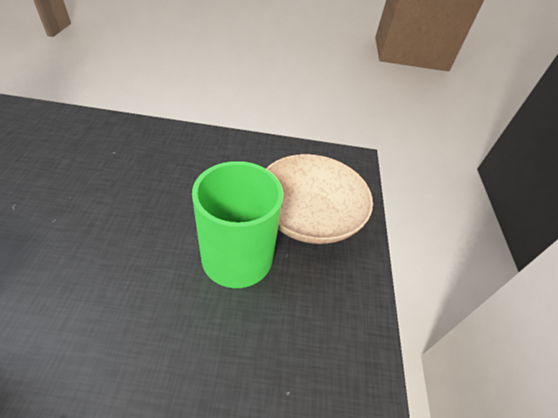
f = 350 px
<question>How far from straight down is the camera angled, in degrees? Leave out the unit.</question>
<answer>42</answer>
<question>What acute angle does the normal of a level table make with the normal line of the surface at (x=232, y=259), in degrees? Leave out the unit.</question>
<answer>89</answer>
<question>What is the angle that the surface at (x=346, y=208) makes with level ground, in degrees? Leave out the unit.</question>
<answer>41</answer>
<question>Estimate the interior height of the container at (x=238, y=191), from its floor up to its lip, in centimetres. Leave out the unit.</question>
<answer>7.2</answer>
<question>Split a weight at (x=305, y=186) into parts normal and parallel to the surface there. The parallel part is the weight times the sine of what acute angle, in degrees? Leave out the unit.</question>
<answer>38</answer>
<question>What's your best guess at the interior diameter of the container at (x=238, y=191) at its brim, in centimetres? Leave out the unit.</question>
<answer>5.5</answer>
